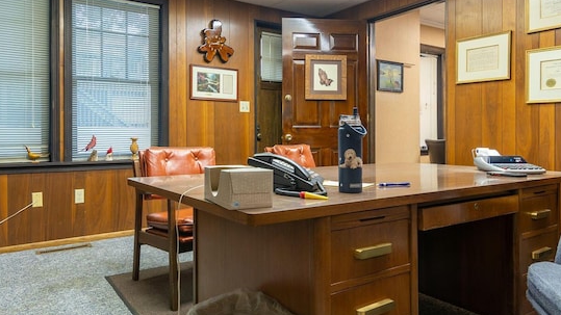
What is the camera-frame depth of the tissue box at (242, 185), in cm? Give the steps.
Opposite edges: (203, 187), (273, 187)
Real size across the line of sight ≈ 18.6 cm
Size in pixels = 273 − 203 = 70 px
Focal length ≈ 400 px
Depth = focal length × real size ÷ size in pixels = 400 × 18.6 ÷ 70 = 106.3 cm
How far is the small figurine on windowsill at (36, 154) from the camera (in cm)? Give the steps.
Opposite edges: (25, 150), (49, 155)
Real size across the line of sight ≈ 20.6 cm
Size in pixels = √((49 − 25)² + (155 − 150)²) = 25 px
Depth = focal length × real size ÷ size in pixels = 400 × 20.6 ÷ 25 = 329.6 cm
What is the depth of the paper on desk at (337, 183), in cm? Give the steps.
Opposite edges: (323, 182), (373, 185)
Real size across the line of sight ≈ 20.3 cm
Size in pixels = √((373 − 323)² + (185 − 182)²) = 50 px
Depth = focal length × real size ÷ size in pixels = 400 × 20.3 ÷ 50 = 162.4 cm
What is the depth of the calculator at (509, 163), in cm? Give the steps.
Opposite edges: (474, 164), (544, 168)
Real size across the line of sight ≈ 34.8 cm
Size in pixels = √((544 − 474)² + (168 − 164)²) = 70 px
Depth = focal length × real size ÷ size in pixels = 400 × 34.8 ÷ 70 = 198.9 cm
